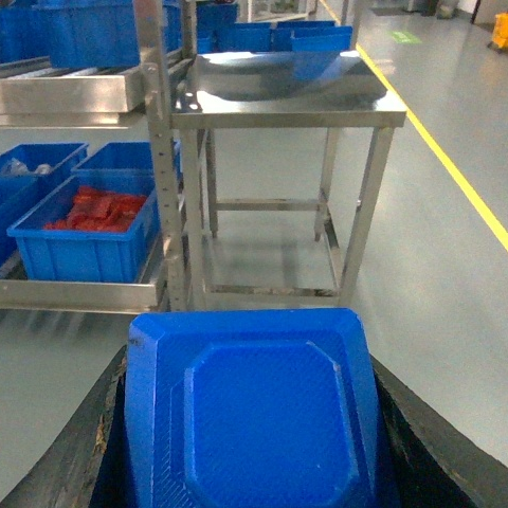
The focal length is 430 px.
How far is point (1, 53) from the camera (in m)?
1.29
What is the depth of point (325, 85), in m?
1.16
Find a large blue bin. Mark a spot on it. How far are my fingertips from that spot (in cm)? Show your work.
Where the fingertips would meet: pixel (235, 361), depth ≈ 10.0 cm
Large blue bin: pixel (253, 406), depth ≈ 7.0 cm
Ahead = object depth − fingertip depth = 7.0 − 10.0 = -3.0 cm
Right of the fingertips ≈ 0.0 cm
Down from the fingertips ≈ 0.1 cm
Distance = √(ahead² + right² + down²) = √((-3.0)² + 0.0² + 0.1²) = 3.0 cm
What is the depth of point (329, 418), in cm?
7.0
